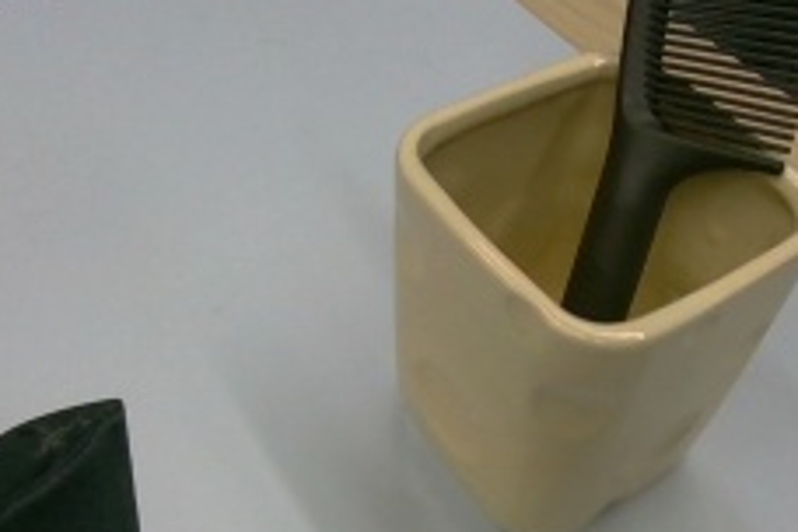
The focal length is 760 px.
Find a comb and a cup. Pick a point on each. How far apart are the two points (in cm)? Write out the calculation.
Comb: pixel (726, 19), depth ≈ 18.5 cm
Cup: pixel (561, 404), depth ≈ 16.6 cm
Difference in the image plane ≈ 10.3 cm
Depth difference = 18.5 - 16.6 = 1.9 cm
Distance = sqrt(difference in the image plane^2 + depth difference^2) = sqrt(10.3^2 + 1.9^2) = 10.5 cm
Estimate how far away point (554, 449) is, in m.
0.182
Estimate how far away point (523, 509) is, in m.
0.213
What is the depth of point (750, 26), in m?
0.184
